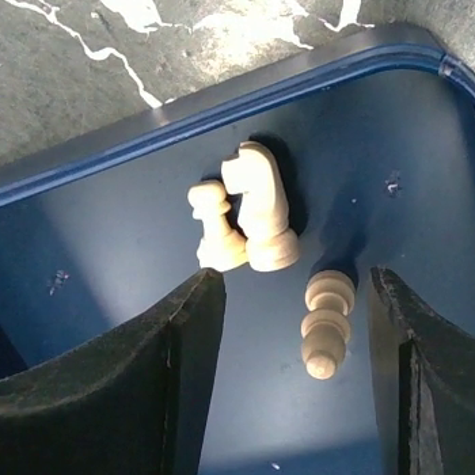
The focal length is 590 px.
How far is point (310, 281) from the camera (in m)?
0.196
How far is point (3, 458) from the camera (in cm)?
4.8
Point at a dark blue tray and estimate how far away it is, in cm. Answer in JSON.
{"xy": [44, 253], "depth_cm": 20.3}
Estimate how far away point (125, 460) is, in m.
0.073
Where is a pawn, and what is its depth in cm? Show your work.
Pixel: (223, 243)
Edge pixels: (209, 180), (224, 270)
Size in the image = sqrt((224 - 209)**2 + (270 - 180)**2) = 91 px
Actual size ~ 2.8 cm
Distance from the camera = focal length * actual size / size in the image = 590 * 2.8 / 91 = 18.2 cm
